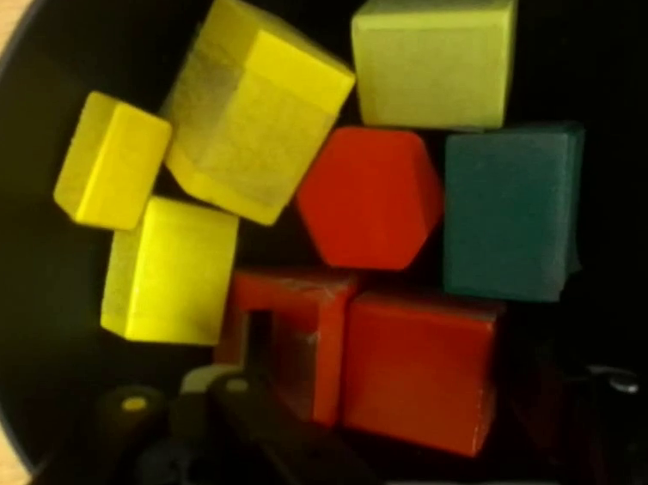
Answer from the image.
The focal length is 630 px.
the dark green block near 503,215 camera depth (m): 0.157
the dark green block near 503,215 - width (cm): 3.1
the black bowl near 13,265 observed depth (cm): 13.7
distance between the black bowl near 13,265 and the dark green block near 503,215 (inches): 4.6
